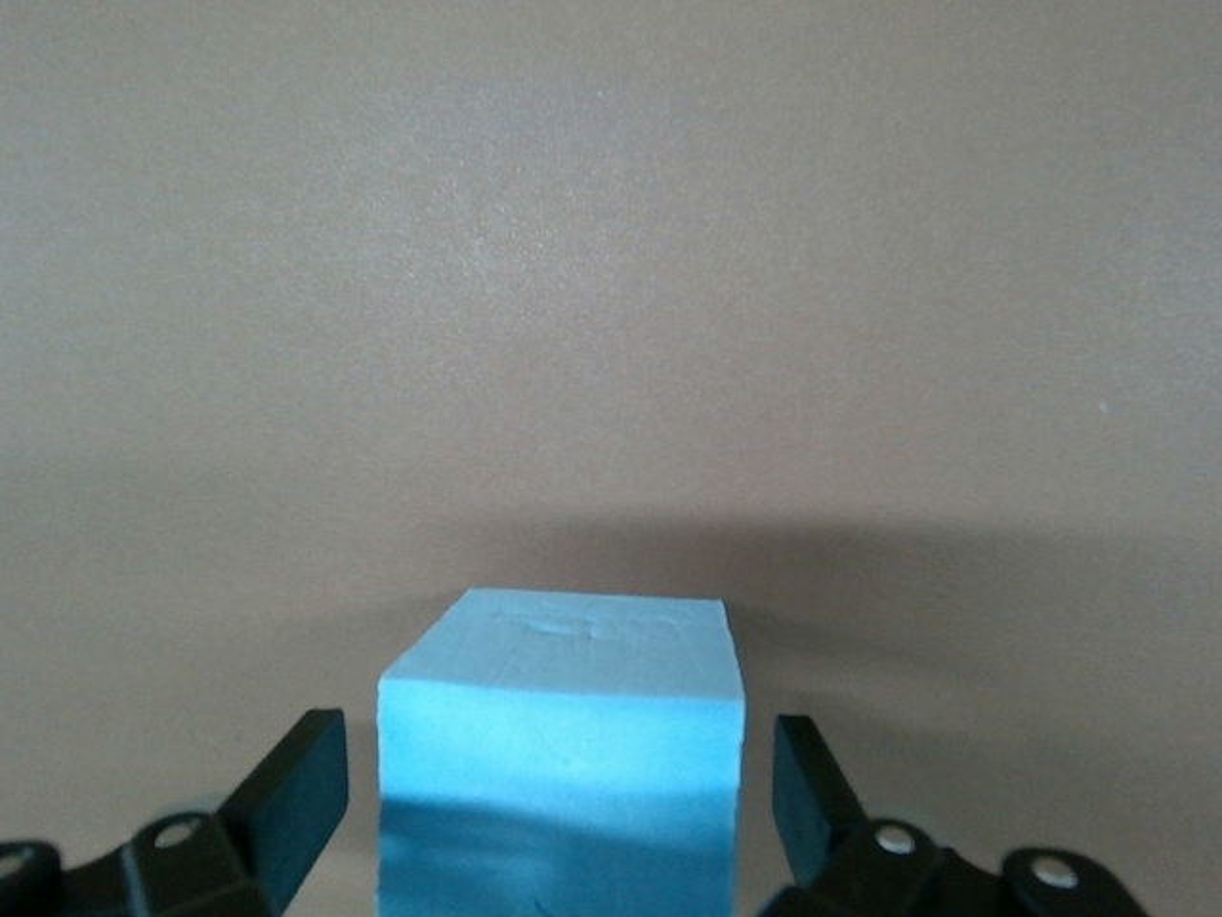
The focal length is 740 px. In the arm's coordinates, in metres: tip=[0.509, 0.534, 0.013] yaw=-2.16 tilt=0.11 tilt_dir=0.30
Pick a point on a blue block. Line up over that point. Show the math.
Blue block: pixel (560, 715)
Going straight down, the gripper lands at: (567, 730)
Gap right in the image: about 0.006 m
Gap up in the image: about 0.021 m
Image right, in the arm's axes = (cos(yaw), sin(yaw)) = (cos(-2.16), sin(-2.16)) = (-0.556, -0.831)
Image up, in the arm's axes = (-sin(yaw), cos(yaw)) = (0.831, -0.556)
Move = gap right * image right + gap up * image up = 0.006 * (-0.556, -0.831) + 0.021 * (0.831, -0.556) = (0.014, -0.017) m
Target = tip + move = (0.509, 0.534) + (0.014, -0.017) = (0.523, 0.517) m
Length of the move = sqrt(0.014^2 + (-0.017)^2) = 0.022 m
Lined up to begin with (within 0.02 m)? 0.022 >= 0.02, so no
